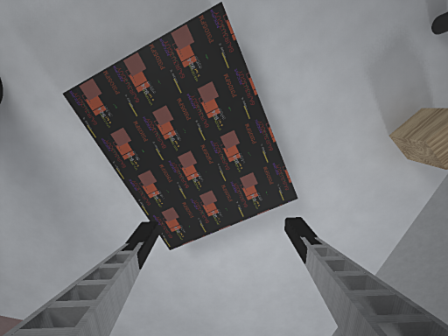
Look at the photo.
the box at <186, 130> depth: 23.4 centimetres.
line length the box at <186, 130> to the cube at <424, 138>: 30.1 centimetres.
the cube at <424, 138> observed depth: 23.5 centimetres.
nearer to lens (pixel <186, 257> / pixel <277, 106>): Pixel <277, 106>.
pixel <27, 246> depth estimate: 34.3 centimetres.
lens-to-pixel <314, 65> distance: 25.3 centimetres.
distance from camera to pixel <254, 210>: 26.8 centimetres.
